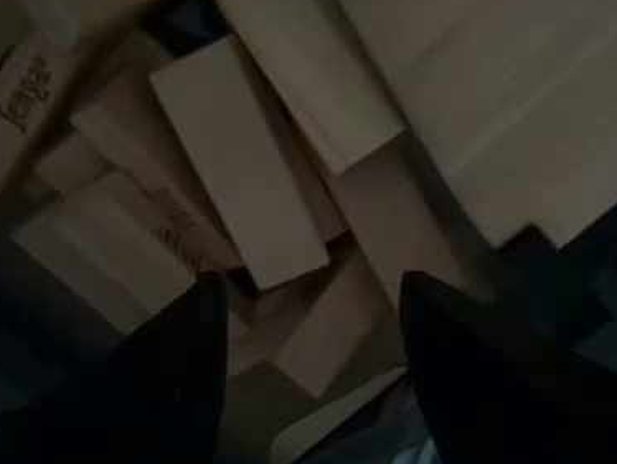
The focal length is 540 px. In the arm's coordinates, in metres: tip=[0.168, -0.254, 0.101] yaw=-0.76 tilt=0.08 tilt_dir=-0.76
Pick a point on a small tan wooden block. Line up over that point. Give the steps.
Small tan wooden block: at (211, 88)
Going straight down, the gripper lands at: (290, 204)
Error right in the image: about -0.021 m
Error up in the image: about 0.034 m
Image right, in the arm's axes = (cos(yaw), sin(yaw)) = (cos(-0.76), sin(-0.76)) = (0.725, -0.689)
Image up, in the arm's axes = (-sin(yaw), cos(yaw)) = (0.689, 0.725)
Move = error right * image right + error up * image up = -0.021 * (0.725, -0.689) + 0.034 * (0.689, 0.725) = (0.008, 0.039) m
Target = tip + move = (0.168, -0.254) + (0.008, 0.039) = (0.176, -0.215) m
Length of the move = sqrt(0.008^2 + 0.039^2) = 0.040 m
Lined up to begin with (within 0.02 m)? 0.040 >= 0.02, so no
